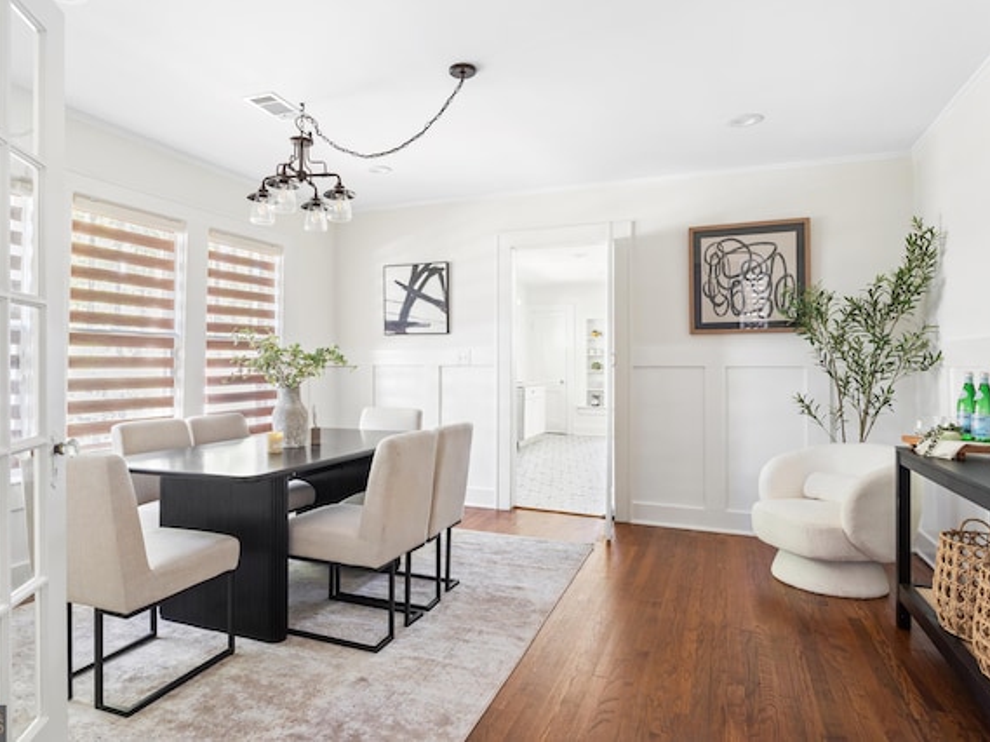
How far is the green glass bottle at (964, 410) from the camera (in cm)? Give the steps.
Edge pixels: (968, 372), (963, 439)
Actual span ≈ 28.7 cm
Span in pixels = sqrt((968 - 963)^2 + (439 - 372)^2) = 67 px
Focal length ≈ 610 px
Distance from the camera = focal length * actual span / span in pixels = 610 * 28.7 / 67 = 261.3 cm
